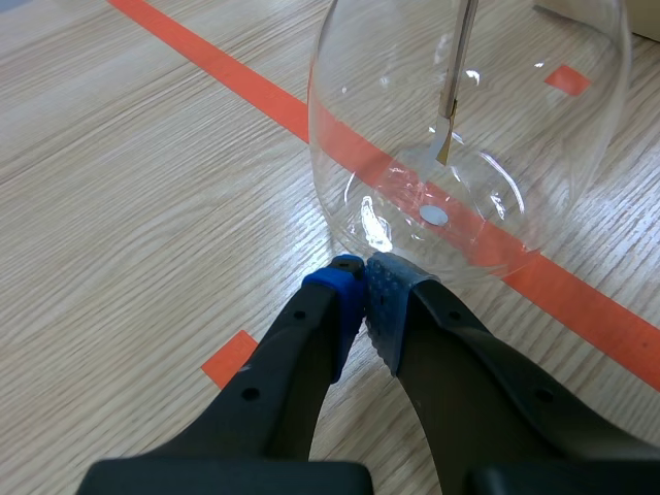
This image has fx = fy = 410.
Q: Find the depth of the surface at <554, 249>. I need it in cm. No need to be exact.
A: 16 centimeters
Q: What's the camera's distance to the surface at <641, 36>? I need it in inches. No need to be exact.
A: 9 inches
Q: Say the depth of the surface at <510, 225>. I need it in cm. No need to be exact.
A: 16 centimeters
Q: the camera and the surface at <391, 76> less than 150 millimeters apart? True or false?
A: false
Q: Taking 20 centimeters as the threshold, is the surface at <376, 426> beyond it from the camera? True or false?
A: false
